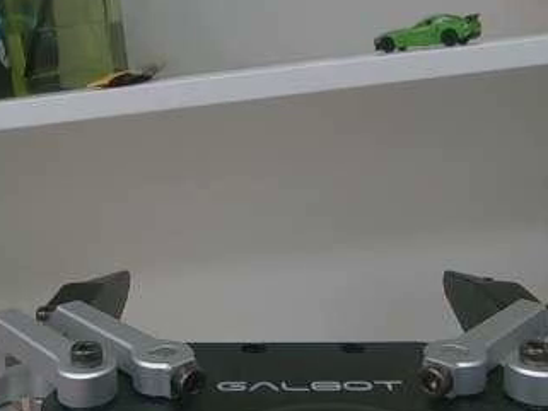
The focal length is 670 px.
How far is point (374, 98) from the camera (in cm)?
69.1
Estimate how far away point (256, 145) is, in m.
0.695
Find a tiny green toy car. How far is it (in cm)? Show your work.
Pixel: (427, 33)
Opposite edges: (377, 37), (480, 27)
Size in pixels = √((480 - 377)² + (37 - 27)²) = 103 px
Physical size ≈ 7.9 cm
Depth = focal length × physical size / size in pixels = 670 × 7.9 / 103 = 51.4 cm
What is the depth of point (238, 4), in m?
0.678
